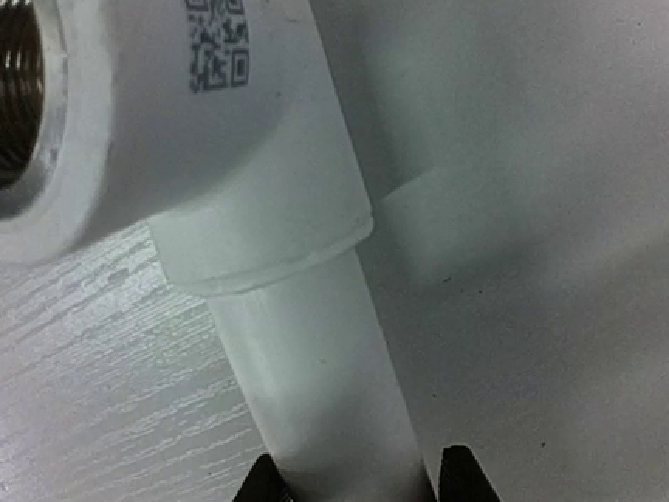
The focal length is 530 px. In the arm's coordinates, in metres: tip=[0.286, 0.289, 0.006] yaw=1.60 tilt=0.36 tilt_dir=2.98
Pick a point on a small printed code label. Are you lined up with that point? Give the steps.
Small printed code label: at (216, 11)
Going straight down, the gripper lands at: (377, 469)
Error right in the picture: about -0.019 m
Error up in the picture: about 0.075 m
Picture right, in the arm's axes = (cos(yaw), sin(yaw)) = (cos(1.60), sin(1.60)) = (-0.029, 1.000)
Picture up, in the arm's axes = (-sin(yaw), cos(yaw)) = (-1.000, -0.029)
Move = error right * picture right + error up * picture up = -0.019 * (-0.029, 1.000) + 0.075 * (-1.000, -0.029) = (-0.074, -0.021) m
Goal = tip + move = (0.286, 0.289) + (-0.074, -0.021) = (0.212, 0.268) m
Length of the move = sqrt((-0.074)^2 + (-0.021)^2) = 0.077 m
Lined up (within 0.02 m)? 0.077 >= 0.02, so no
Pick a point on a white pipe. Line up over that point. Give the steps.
White pipe: at (302, 340)
Going straight down, the gripper lands at: (377, 469)
Error right in the picture: about -0.011 m
Error up in the picture: about 0.033 m
Picture right, in the arm's axes = (cos(yaw), sin(yaw)) = (cos(1.60), sin(1.60)) = (-0.029, 1.000)
Picture up, in the arm's axes = (-sin(yaw), cos(yaw)) = (-1.000, -0.029)
Move = error right * picture right + error up * picture up = -0.011 * (-0.029, 1.000) + 0.033 * (-1.000, -0.029) = (-0.033, -0.012) m
Goal = tip + move = (0.286, 0.289) + (-0.033, -0.012) = (0.253, 0.277) m
Length of the move = sqrt((-0.033)^2 + (-0.012)^2) = 0.035 m
Lined up before moving (within 0.02 m)? 0.035 >= 0.02, so no
